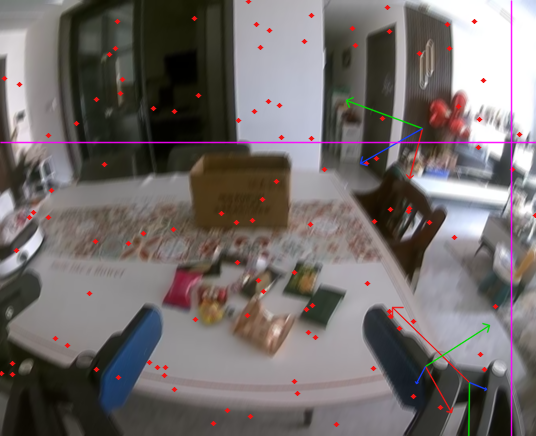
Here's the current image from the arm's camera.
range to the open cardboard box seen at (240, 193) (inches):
21.5
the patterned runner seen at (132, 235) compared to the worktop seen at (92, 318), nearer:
worktop
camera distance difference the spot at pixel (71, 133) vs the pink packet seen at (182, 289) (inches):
45.1
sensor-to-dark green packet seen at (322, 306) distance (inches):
14.7
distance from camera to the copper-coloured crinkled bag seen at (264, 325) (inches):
12.5
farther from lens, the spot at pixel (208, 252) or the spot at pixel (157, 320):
spot at pixel (208, 252)
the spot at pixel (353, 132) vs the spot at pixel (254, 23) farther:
spot at pixel (353, 132)
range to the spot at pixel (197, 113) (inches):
68.9
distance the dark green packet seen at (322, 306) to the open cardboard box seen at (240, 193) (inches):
11.8
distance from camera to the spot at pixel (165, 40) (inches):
55.6
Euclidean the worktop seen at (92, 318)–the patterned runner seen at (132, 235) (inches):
11.1
